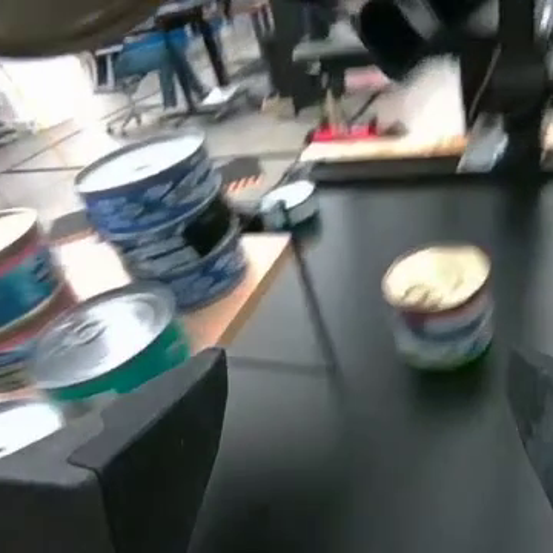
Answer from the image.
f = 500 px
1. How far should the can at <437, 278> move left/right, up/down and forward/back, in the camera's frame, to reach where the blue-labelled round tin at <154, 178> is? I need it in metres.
left by 0.19 m / up by 0.06 m / back by 0.14 m
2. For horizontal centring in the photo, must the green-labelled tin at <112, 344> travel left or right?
right
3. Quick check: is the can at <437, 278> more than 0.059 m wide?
yes
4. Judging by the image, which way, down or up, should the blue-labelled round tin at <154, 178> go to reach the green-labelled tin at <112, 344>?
down
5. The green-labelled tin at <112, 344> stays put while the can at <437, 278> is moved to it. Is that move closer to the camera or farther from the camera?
closer
